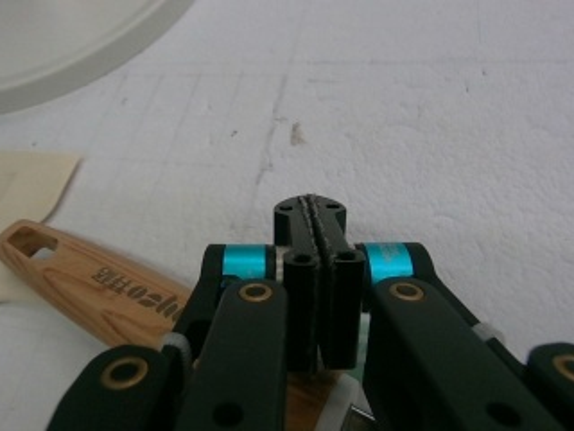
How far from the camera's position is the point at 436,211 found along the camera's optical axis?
127 millimetres

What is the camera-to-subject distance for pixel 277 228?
100 mm

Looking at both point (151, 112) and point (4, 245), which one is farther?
point (151, 112)

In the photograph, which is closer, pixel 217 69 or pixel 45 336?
pixel 45 336

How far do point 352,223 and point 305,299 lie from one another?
0.186ft

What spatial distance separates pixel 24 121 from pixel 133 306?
12.1 cm

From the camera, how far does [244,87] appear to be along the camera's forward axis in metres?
0.163

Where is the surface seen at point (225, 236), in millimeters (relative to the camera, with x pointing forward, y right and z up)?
(134, -22, -7)

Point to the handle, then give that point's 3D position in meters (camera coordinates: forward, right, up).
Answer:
(92,284), at (0.121, -0.062, -0.022)

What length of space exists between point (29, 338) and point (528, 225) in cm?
16.4

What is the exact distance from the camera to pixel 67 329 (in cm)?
12.5

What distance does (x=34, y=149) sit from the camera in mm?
165

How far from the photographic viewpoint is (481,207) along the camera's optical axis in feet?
0.413

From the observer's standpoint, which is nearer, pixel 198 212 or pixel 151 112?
pixel 198 212

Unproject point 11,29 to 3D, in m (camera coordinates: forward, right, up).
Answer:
(0.190, -0.141, 0.095)

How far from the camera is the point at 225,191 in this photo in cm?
14.2

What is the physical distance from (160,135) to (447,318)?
13.2 centimetres

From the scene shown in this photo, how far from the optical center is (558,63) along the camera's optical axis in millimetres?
146
